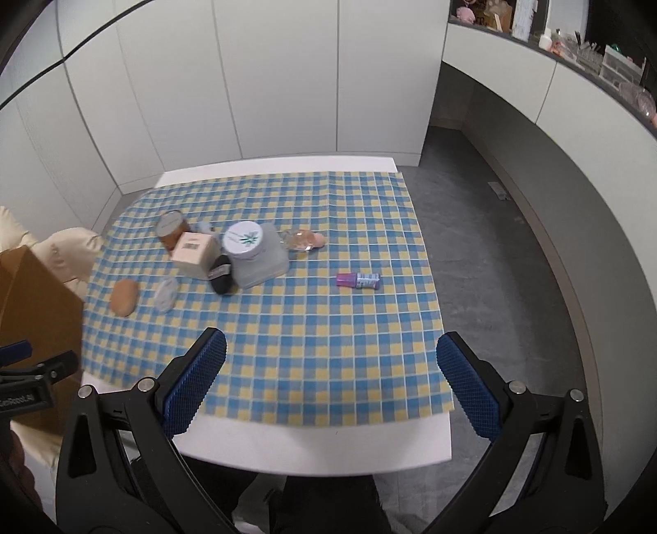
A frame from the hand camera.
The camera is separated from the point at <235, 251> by 0.311 metres.
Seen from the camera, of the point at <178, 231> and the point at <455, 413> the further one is the point at <455, 413>.
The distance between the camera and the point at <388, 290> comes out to 0.329 metres.
